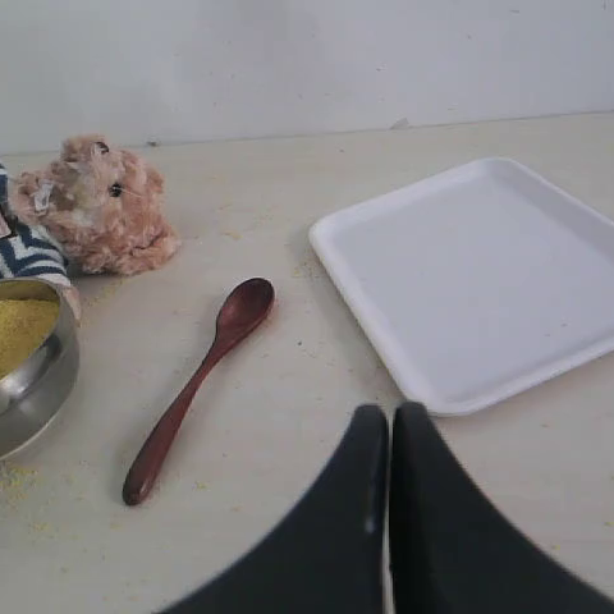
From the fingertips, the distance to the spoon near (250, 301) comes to 35.4 centimeters.
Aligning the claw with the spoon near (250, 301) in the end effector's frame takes 10.0 centimeters left and 10.2 centimeters down.
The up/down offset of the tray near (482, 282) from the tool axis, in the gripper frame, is 8.5 centimeters down.
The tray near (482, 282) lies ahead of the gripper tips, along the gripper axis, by 31.4 centimeters.
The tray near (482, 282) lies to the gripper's right.
